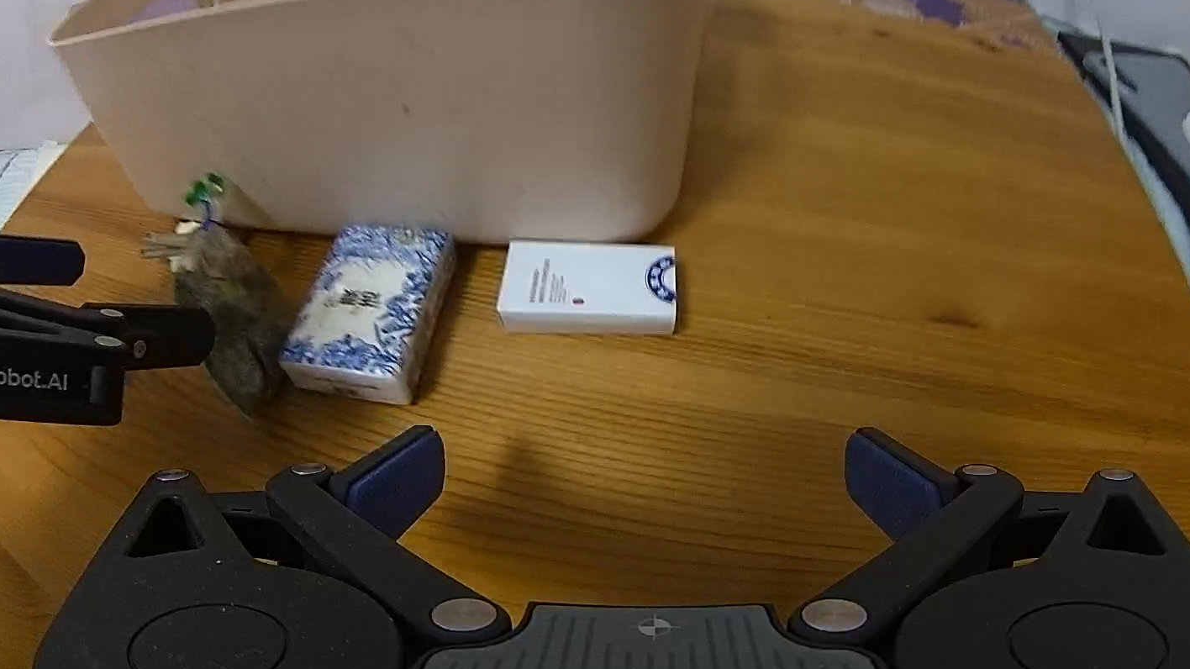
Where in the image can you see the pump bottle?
I don't see a pump bottle.

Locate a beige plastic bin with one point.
(406, 60)

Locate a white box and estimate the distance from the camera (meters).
(591, 287), 0.205 m

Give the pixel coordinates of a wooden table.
(868, 219)

